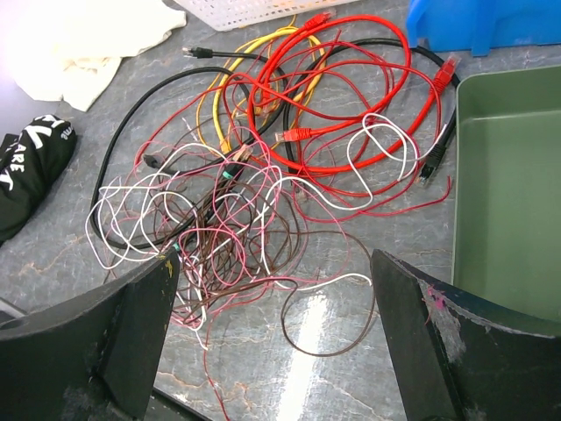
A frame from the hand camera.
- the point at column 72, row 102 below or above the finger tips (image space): Above.
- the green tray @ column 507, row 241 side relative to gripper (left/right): Right.
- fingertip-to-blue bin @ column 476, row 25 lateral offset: 18.4 centimeters to the right.
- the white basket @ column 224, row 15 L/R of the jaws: Left.
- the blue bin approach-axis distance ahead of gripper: 24.7 centimeters.
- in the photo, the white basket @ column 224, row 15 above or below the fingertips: Above.
